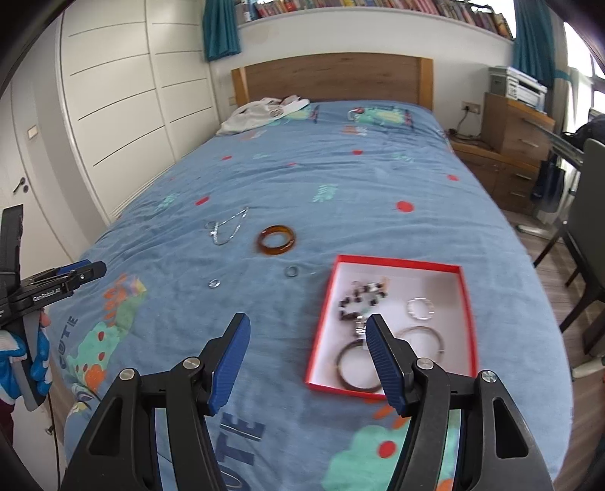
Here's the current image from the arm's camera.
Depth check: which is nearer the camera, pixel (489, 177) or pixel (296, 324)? Pixel (296, 324).
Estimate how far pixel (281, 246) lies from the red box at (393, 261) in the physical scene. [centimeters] 20.5 cm.
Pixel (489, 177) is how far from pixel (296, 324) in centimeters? 170.2 cm.
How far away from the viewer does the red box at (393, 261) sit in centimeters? 34.4 cm.
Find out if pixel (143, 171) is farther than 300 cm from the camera No.
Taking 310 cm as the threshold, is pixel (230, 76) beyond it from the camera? No.
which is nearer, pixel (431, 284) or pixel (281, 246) Pixel (431, 284).
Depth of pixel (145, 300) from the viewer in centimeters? 38.2 cm.
